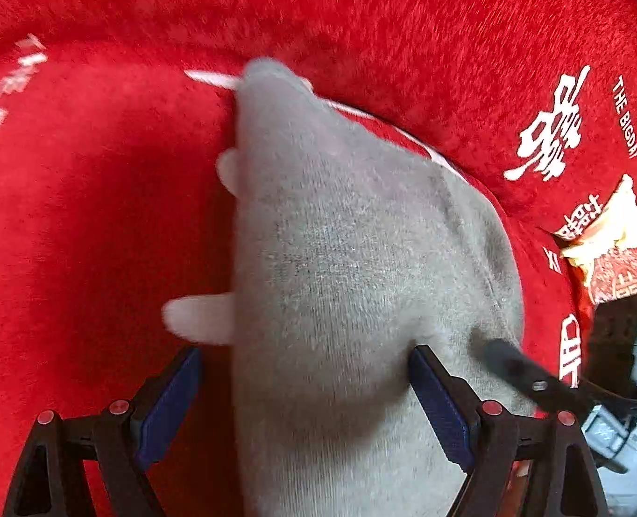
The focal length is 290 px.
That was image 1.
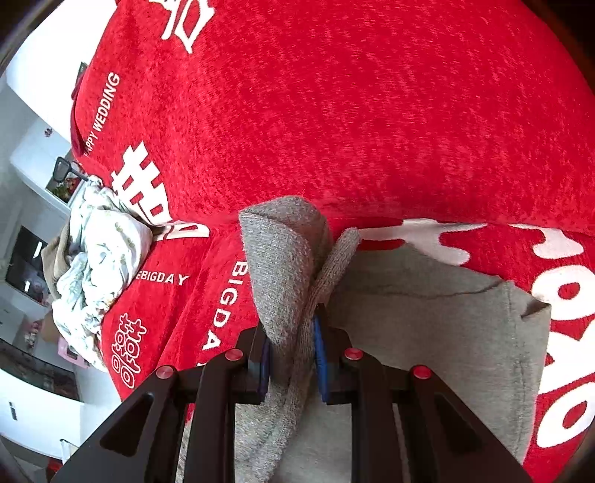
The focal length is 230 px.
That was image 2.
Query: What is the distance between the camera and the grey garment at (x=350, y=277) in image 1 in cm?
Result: 11.3
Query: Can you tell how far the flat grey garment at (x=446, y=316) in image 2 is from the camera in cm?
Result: 16.5
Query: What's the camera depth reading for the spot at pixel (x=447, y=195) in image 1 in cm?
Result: 19.2
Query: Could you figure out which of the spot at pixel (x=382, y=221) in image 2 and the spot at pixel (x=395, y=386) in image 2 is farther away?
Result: spot at pixel (x=382, y=221) in image 2
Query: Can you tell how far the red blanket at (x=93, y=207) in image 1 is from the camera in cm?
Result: 11.0
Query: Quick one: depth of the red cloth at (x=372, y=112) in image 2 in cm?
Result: 14.2
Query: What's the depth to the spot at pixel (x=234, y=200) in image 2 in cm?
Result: 28.9
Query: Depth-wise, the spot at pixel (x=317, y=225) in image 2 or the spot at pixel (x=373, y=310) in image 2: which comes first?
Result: spot at pixel (x=317, y=225) in image 2
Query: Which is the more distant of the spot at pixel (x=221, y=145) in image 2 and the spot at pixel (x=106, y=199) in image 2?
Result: spot at pixel (x=106, y=199) in image 2
